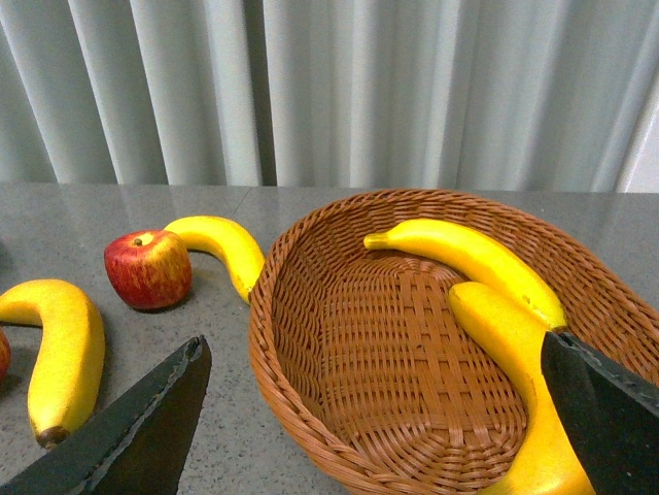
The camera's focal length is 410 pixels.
- Give me the range from the camera to the point at (343, 364). Use metres.
- About 0.299 meters
- What's the camera's distance to the point at (540, 479)? Use metres.
- About 0.184 meters
- How far off is the point at (176, 91) from whoever took this picture? Use metres.
- About 0.601 meters
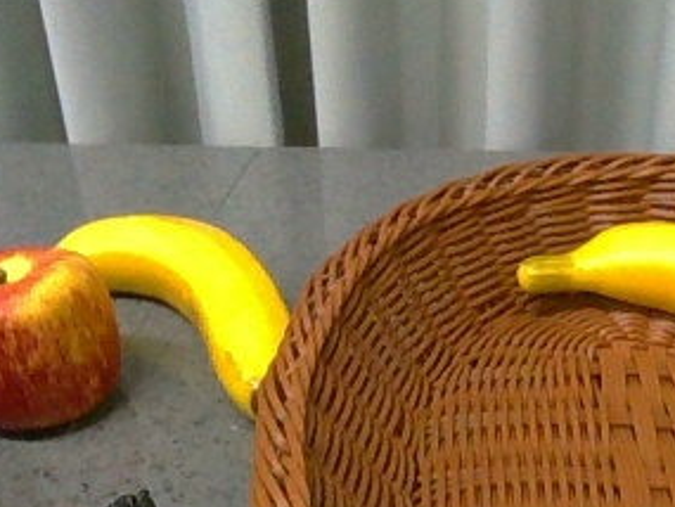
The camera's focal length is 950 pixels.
- Give me the range from the camera to the point at (10, 91). Use metres.
- About 0.696 meters
- What's the camera's distance to the point at (616, 39)? Use metres.
- About 0.630 meters
- How far off is the point at (103, 264) from whoever took this picture? Use metres.
- About 0.463 meters
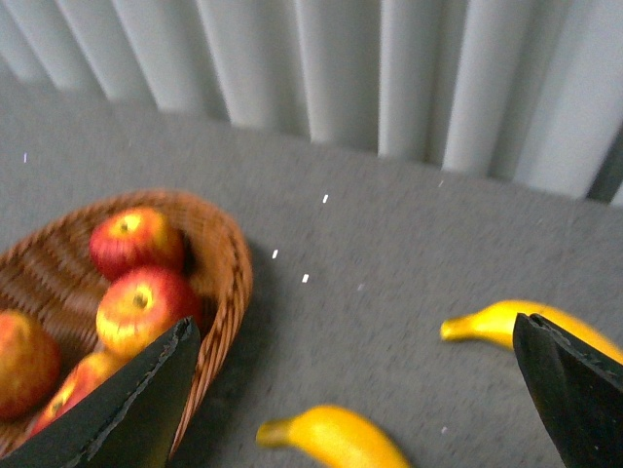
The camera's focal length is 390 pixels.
- Give me the range from the camera to the point at (596, 221). Use metres.
- About 0.375 meters
- What's the camera's distance to the point at (524, 139)? Use metres.
- About 0.442 meters
- How far off is the point at (288, 196) from whoever took this picture? Use metres.
- About 0.463 meters
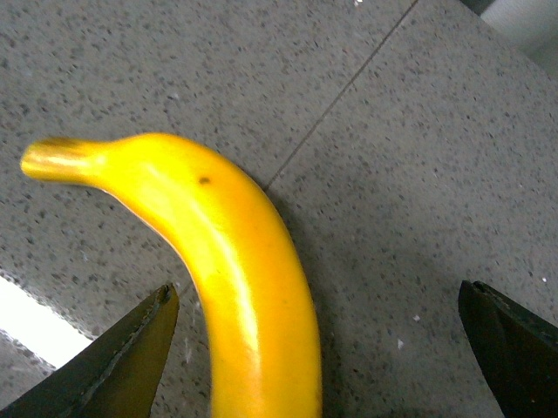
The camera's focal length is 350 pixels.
- Give me the range from the camera to the point at (420, 324). Use metres.
- About 0.160 meters
- What's the camera's distance to the point at (214, 192)? Use metres.
- About 0.123 meters
- How far off is the point at (405, 198) from whoever took this picture? Use metres.
- About 0.176 meters
